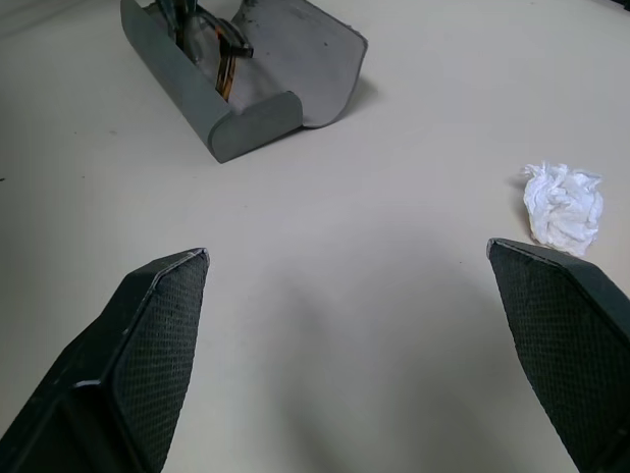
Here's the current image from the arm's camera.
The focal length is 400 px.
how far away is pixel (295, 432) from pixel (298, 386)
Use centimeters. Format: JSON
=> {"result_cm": 1.6}
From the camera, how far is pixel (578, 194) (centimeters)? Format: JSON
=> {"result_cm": 20.6}
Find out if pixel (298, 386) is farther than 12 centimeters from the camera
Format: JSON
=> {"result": true}
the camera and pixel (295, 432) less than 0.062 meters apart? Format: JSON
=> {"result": false}
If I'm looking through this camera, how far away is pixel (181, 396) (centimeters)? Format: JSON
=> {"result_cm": 8.0}
